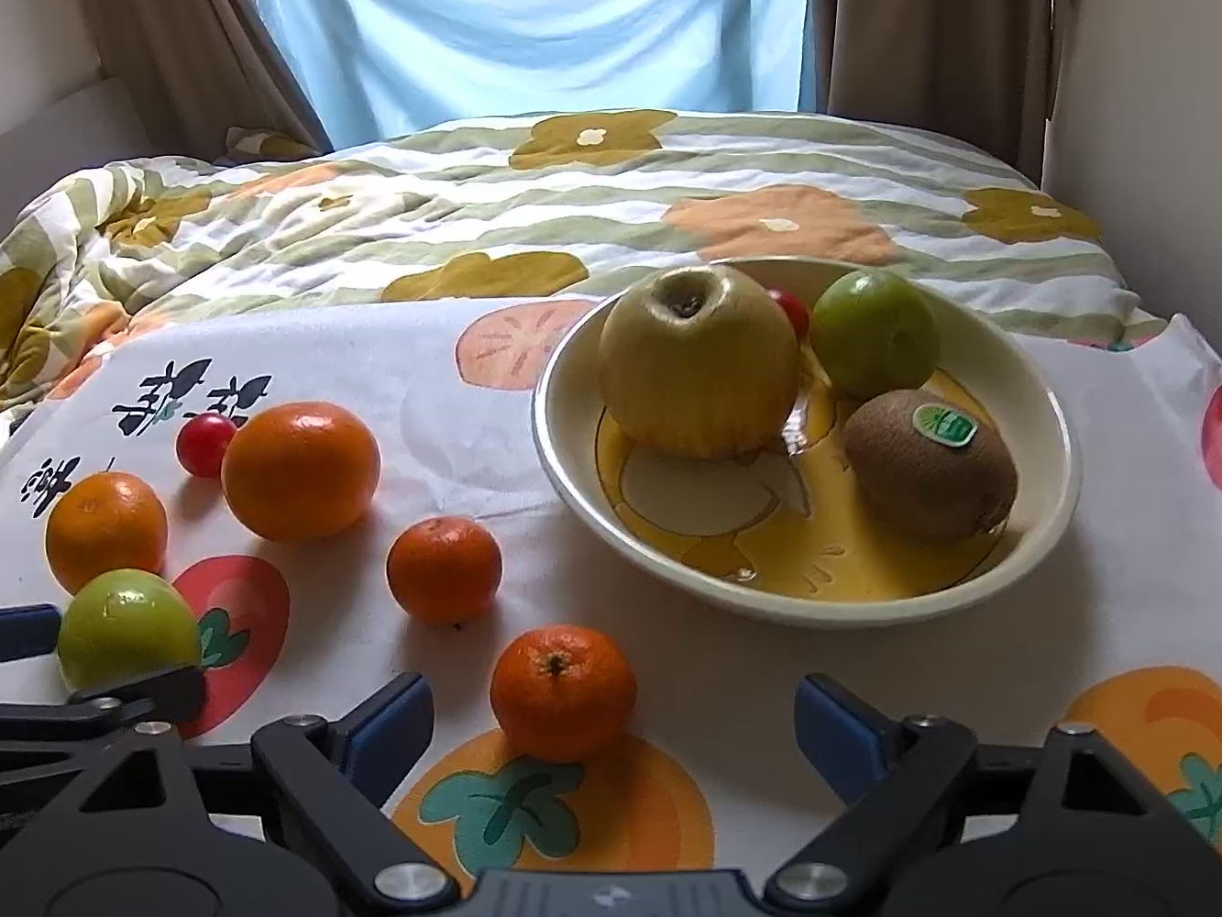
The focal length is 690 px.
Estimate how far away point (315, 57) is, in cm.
129.0
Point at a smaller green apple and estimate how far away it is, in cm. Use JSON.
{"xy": [874, 334], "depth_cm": 23.7}
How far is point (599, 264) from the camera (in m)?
0.729
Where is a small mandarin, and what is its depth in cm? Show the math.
Pixel: (562, 690)
Edges: (489, 693), (636, 693)
Apparent span = 636 - 489 = 147 px
Real span: about 3.9 cm
Depth = focal length * real span / apparent span = 690 * 3.9 / 147 = 18.3 cm
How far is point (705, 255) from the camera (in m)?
0.722
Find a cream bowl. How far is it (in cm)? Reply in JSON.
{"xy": [1048, 508], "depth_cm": 18.9}
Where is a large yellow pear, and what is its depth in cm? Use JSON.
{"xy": [697, 361], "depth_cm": 21.3}
